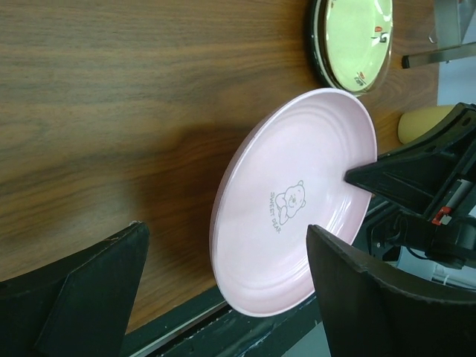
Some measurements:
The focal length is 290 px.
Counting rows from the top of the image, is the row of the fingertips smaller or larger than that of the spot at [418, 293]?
Smaller
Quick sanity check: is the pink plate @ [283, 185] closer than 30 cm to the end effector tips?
Yes
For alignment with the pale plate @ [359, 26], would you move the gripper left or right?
Right
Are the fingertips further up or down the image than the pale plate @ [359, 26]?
Down
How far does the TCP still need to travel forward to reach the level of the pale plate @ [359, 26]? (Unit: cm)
31.7 cm
